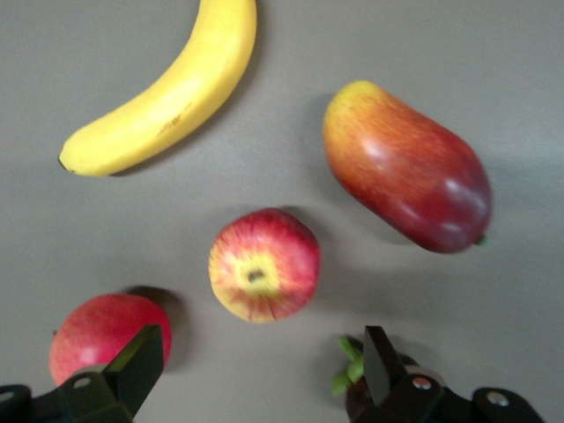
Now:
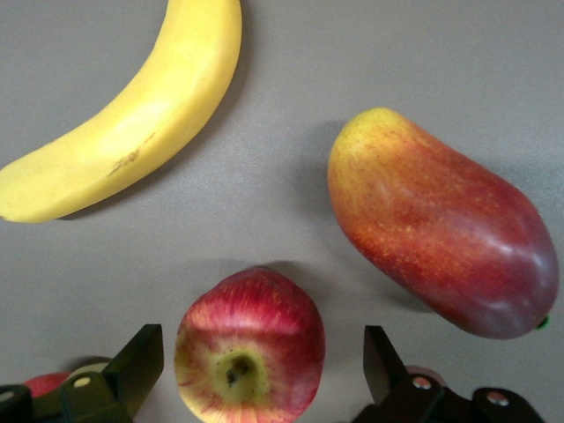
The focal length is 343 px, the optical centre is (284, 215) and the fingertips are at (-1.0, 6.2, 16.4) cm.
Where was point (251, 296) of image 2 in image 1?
[265, 219]
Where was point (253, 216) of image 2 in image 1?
[265, 170]
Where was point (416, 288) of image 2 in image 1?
[385, 213]
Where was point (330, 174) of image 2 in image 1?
[323, 132]
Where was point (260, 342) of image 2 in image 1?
[272, 250]
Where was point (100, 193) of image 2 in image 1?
[149, 151]
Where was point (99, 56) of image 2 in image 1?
[143, 44]
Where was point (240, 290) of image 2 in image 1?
[257, 215]
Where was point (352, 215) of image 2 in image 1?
[339, 160]
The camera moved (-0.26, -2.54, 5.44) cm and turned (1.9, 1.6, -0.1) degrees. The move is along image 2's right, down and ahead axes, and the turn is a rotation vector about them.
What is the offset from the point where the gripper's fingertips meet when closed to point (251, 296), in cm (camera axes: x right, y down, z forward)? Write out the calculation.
In image 1: (265, 219)
Lens distortion: small
Without the rotation = (265, 219) rotated by (-1.9, -1.6, 0.1) degrees = (255, 230)
Disparity in y = 230 − 296 = -66 px
Pixels from centre = 230 − 215 = 15 px
Depth = (focal length × move down − pixels from centre × move ahead) / disparity = (343 × (-2.54) − 15 × 5.44) / (-66) = (-871.22 − 81.6) / (-66) = -952.82 / (-66) = 14.4 cm
Right of the camera = (x − centre x) × depth / focal length = (251 − 284) × 14.4 / 343 = -1.4 cm
Down from the camera = (y − centre y) × depth / focal length = (296 − 215) × 14.4 / 343 = 3.4 cm
From the fingertips = (right, down, depth) − fingertips = (-1.4, 3.4, 14.4) − (-1.0, 6.2, 16.4) = (-0.4, -2.8, -2.0) cm
Between the fingers? no
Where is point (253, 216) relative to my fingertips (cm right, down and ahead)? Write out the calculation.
In image 1: (265, 170)
Lens distortion: small
Without the rotation = (265, 170) rotated by (-1.9, -1.6, 0.1) degrees = (256, 181)
Disparity in y = 181 − 216 = -35 px
Pixels from centre = 181 − 215 = -34 px
Depth = (focal length × move down − pixels from centre × move ahead) / disparity = (343 × (-2.54) − (-34) × 5.44) / (-35) = (-871.22 − (-184.96)) / (-35) = -686.26 / (-35) = 19.6 cm
Right of the camera = (x − centre x) × depth / focal length = (253 − 284) × 19.6 / 343 = -1.8 cm
Down from the camera = (y − centre y) × depth / focal length = (216 − 215) × 19.6 / 343 = 0.1 cm
From the fingertips = (right, down, depth) − fingertips = (-1.8, 0.1, 19.6) − (-1.0, 6.2, 16.4) = (-0.8, -6.1, 3.2) cm
Between the fingers? no
